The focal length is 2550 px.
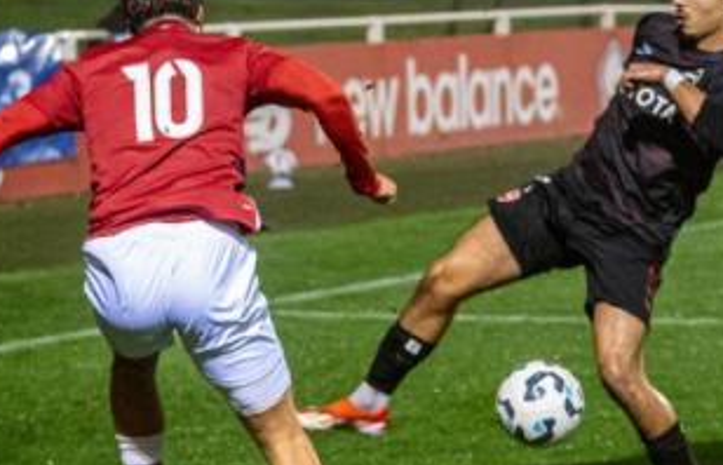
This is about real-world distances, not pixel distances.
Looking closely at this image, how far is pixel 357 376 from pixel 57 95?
4926 millimetres

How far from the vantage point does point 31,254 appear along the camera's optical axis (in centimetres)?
1699

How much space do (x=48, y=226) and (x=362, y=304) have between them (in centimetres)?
525

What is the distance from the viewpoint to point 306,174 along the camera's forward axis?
22801 mm

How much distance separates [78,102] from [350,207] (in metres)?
13.3

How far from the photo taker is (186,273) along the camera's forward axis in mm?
6564

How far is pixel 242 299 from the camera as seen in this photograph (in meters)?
6.62

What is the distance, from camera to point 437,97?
24.9m

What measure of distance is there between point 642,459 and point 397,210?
1028cm

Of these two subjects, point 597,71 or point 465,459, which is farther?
point 597,71

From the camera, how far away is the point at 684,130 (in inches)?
329

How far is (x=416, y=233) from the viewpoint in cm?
1774

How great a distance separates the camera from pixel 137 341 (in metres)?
6.82

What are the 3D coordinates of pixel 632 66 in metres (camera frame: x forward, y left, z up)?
(8.10, -0.86, 0.53)

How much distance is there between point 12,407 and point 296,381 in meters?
1.35

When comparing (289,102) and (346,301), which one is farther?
(346,301)

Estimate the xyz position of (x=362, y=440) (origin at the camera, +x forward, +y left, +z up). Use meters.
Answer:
(9.81, 0.00, -0.80)

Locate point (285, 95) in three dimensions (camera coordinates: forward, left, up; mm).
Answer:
(6748, 201, 362)

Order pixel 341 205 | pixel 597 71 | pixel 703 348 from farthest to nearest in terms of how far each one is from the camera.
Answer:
pixel 597 71, pixel 341 205, pixel 703 348

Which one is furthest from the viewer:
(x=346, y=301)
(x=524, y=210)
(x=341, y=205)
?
(x=341, y=205)

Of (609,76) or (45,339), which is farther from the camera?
(609,76)

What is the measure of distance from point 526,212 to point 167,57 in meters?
2.39

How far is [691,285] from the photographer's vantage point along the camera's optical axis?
14.3 metres
